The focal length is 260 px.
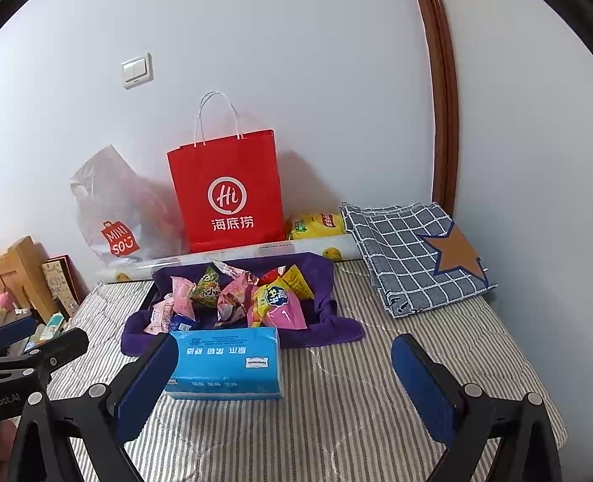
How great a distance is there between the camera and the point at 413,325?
14.64 inches

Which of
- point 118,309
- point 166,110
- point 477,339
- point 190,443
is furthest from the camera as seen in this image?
point 166,110

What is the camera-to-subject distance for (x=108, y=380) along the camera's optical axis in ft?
0.94

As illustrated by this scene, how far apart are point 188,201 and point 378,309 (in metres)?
0.44

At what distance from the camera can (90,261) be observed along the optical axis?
690 mm

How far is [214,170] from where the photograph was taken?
49.7 cm

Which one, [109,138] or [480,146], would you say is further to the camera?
[109,138]

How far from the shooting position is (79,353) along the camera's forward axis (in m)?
0.11

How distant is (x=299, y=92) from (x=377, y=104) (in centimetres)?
20.0

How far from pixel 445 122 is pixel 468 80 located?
0.15 metres

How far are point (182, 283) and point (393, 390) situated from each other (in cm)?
35.3

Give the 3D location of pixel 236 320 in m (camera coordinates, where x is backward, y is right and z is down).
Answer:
(-0.386, -0.095, 0.124)

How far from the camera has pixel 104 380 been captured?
28.5cm

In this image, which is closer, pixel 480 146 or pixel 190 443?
pixel 190 443

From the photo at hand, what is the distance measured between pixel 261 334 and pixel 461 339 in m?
0.31

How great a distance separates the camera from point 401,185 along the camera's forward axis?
2.231 feet

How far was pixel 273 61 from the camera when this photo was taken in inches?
20.26

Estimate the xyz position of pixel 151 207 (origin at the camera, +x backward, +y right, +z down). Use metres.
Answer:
(-0.523, -0.330, -0.082)

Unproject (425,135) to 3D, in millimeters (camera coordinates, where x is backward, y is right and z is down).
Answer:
(-618, 363, -300)

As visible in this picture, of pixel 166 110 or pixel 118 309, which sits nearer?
pixel 118 309

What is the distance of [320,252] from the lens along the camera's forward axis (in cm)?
53.1

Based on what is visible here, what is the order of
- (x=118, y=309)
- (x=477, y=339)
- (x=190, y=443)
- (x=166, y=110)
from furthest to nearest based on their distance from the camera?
(x=166, y=110) → (x=118, y=309) → (x=477, y=339) → (x=190, y=443)

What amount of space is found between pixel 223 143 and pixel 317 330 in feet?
1.26
